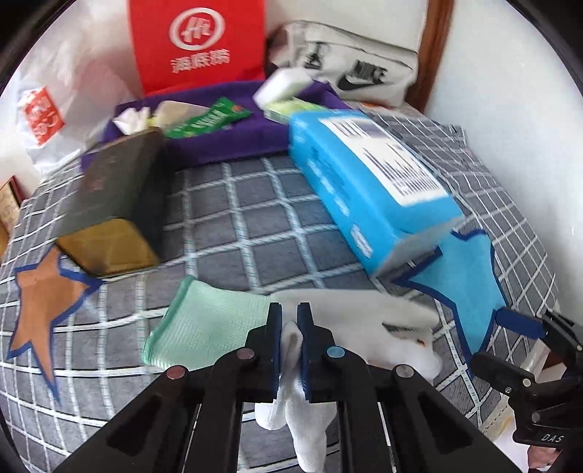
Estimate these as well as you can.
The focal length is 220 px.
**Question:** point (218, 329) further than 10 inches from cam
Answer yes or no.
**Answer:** no

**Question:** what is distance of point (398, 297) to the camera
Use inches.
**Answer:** 6.0 inches from the camera.

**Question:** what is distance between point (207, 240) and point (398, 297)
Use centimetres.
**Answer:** They're about 15.4 centimetres apart.

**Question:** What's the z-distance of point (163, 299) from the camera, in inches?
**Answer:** I'd say 5.5 inches.

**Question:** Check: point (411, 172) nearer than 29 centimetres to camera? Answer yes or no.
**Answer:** yes

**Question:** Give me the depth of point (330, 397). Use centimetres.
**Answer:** It's 6.2 centimetres away.

